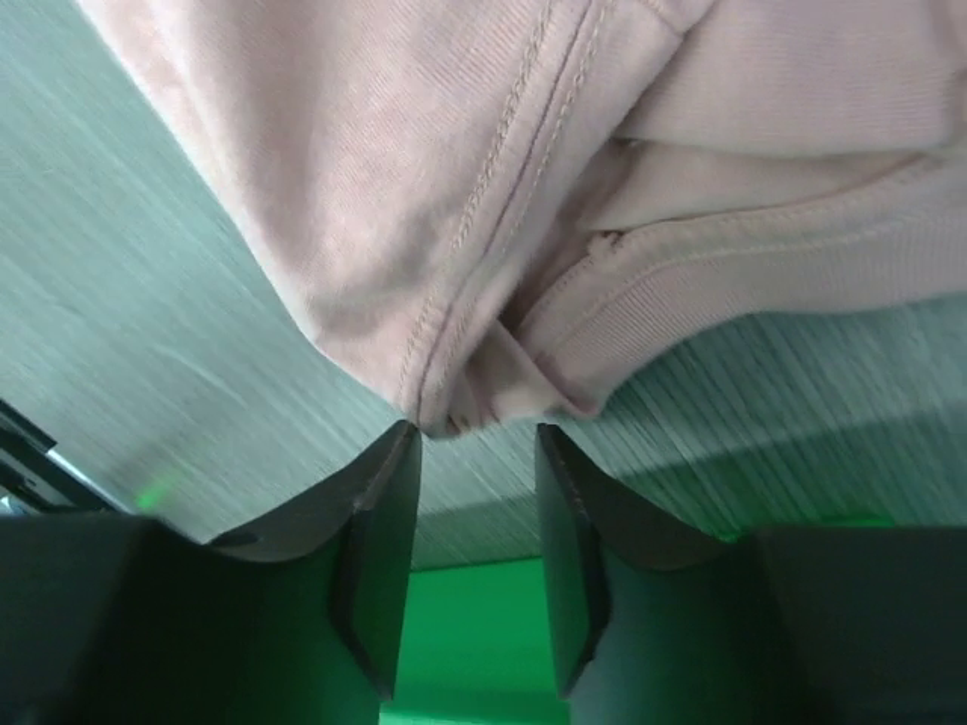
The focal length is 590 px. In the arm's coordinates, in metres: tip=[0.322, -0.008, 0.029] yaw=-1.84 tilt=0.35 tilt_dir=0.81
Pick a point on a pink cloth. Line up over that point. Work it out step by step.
Pink cloth: at (494, 200)
Spot straight below the gripper: (474, 433)
Gap right in the picture ≈ 0.006 m
Gap up in the picture ≈ 0.067 m
Picture right, in the arm's axes = (cos(yaw), sin(yaw)) = (cos(-1.84), sin(-1.84)) = (-0.266, -0.964)
Picture up, in the arm's axes = (-sin(yaw), cos(yaw)) = (0.964, -0.266)
Move = gap right × picture right + gap up × picture up = 0.006 × (-0.266, -0.964) + 0.067 × (0.964, -0.266) = (0.063, -0.024) m
Target = tip + move = (0.322, -0.008) + (0.063, -0.024) = (0.385, -0.032) m
Length of the move = √(0.063² + (-0.024)²) = 0.067 m
Lined up before the move (within 0.02 m)? 0.067 ≥ 0.02, so no
